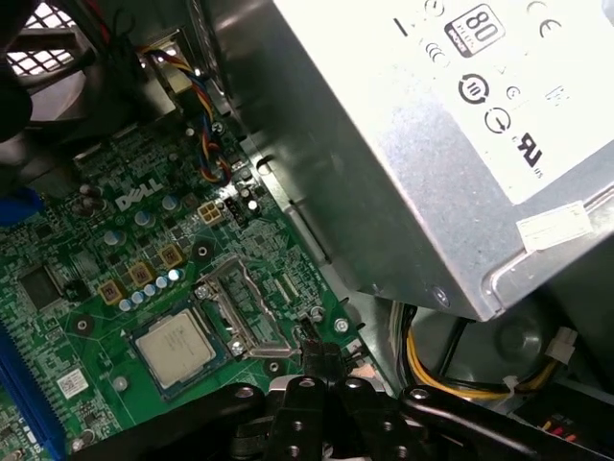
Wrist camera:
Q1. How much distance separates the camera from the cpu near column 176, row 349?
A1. About 20.0 cm from the camera.

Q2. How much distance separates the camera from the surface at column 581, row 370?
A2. About 22.4 cm from the camera.

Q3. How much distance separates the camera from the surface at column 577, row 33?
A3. About 8.1 cm from the camera.

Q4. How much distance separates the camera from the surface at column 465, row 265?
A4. About 7.6 cm from the camera.

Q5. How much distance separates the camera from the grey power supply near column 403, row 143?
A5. About 7.7 cm from the camera.

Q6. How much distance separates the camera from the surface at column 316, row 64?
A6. About 7.8 cm from the camera.

